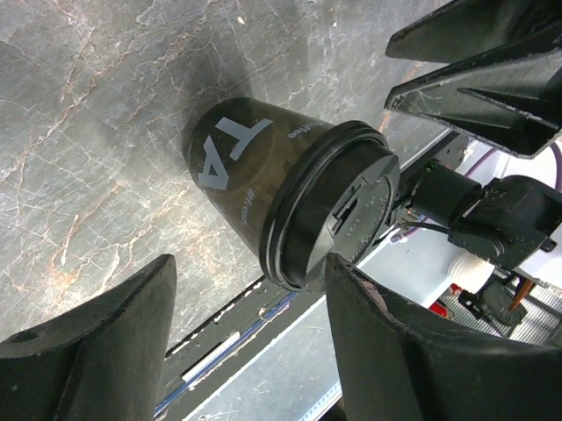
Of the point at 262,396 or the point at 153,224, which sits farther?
the point at 262,396

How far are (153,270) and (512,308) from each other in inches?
160.95

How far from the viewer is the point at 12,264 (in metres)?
0.19

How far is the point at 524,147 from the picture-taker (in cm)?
20.5

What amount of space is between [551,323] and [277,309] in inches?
163.36

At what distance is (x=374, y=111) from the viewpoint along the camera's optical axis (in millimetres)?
347

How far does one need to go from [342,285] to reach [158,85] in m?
0.14

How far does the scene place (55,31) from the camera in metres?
0.15

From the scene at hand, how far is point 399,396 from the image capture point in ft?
0.24

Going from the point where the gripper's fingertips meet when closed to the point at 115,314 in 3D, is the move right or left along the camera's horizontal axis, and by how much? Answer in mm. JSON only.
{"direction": "left", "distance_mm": 25}

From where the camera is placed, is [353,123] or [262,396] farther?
[262,396]

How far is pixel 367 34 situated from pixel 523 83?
0.13 metres

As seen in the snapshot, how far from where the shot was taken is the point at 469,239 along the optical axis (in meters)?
0.41

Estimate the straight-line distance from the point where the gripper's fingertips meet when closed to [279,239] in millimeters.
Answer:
17

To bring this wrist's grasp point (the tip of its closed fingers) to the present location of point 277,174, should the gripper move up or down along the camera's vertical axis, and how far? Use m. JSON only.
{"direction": "up", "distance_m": 0.035}

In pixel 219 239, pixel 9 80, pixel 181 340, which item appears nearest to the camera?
pixel 9 80

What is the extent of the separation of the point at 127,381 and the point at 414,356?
0.214 ft

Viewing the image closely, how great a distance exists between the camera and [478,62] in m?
0.18

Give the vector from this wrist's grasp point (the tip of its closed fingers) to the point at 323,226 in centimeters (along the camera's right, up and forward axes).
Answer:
(3.0, 1.3, 0.5)

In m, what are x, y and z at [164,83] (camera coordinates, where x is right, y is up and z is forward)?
(-0.062, 0.067, 0.198)

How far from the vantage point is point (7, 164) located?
0.16 metres

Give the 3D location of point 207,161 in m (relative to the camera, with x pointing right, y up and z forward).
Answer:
(-0.039, 0.026, 0.201)

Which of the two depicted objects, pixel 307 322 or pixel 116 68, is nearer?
pixel 116 68

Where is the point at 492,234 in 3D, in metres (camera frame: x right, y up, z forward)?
(0.209, -0.024, 0.391)

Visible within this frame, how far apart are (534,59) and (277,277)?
0.474 ft

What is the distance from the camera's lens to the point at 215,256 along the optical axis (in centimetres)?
30.0

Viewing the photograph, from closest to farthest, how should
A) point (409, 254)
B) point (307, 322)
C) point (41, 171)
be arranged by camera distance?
point (41, 171) < point (307, 322) < point (409, 254)
